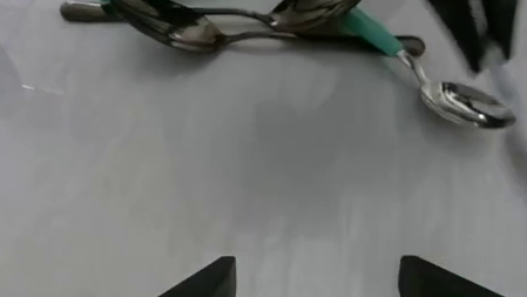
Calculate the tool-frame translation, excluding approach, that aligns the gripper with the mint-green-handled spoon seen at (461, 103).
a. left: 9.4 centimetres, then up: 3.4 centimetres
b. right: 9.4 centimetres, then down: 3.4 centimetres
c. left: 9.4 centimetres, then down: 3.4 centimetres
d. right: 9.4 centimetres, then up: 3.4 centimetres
d.
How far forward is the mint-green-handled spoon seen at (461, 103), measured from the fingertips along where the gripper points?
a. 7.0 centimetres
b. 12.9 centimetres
b.
